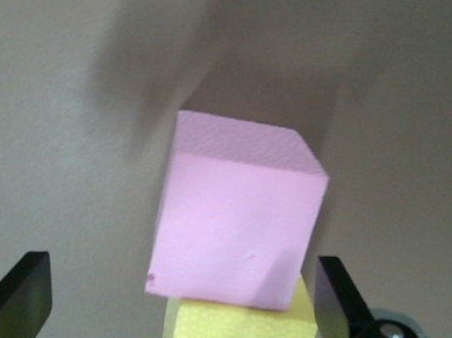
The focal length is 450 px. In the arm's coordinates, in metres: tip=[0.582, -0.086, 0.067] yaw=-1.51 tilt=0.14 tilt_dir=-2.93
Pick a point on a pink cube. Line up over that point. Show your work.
Pink cube: pixel (234, 210)
Going straight down, the gripper lands at: (184, 259)
Gap right in the picture: about 0.020 m
Gap up in the picture: about 0.021 m
Picture right, in the arm's axes = (cos(yaw), sin(yaw)) = (cos(-1.51), sin(-1.51)) = (0.061, -0.998)
Picture up, in the arm's axes = (-sin(yaw), cos(yaw)) = (0.998, 0.061)
Move = gap right * picture right + gap up * picture up = 0.020 * (0.061, -0.998) + 0.021 * (0.998, 0.061) = (0.022, -0.019) m
Target = tip + move = (0.582, -0.086) + (0.022, -0.019) = (0.604, -0.105) m
Distance to move = sqrt(0.022^2 + (-0.019)^2) = 0.029 m
Lined up to begin with (within 0.02 m)? 0.029 >= 0.02, so no
